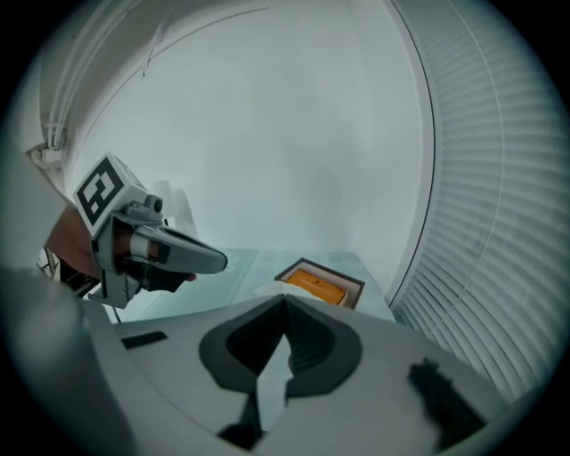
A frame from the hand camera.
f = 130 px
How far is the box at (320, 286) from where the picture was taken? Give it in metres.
Approximately 0.318 metres
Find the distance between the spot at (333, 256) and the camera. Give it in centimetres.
Approximately 59.1 centimetres
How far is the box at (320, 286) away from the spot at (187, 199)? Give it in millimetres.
Approximately 716 millimetres
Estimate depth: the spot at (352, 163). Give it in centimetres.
Approximately 49.4 centimetres
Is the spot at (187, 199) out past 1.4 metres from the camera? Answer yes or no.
No
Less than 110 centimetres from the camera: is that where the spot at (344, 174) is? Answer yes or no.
Yes
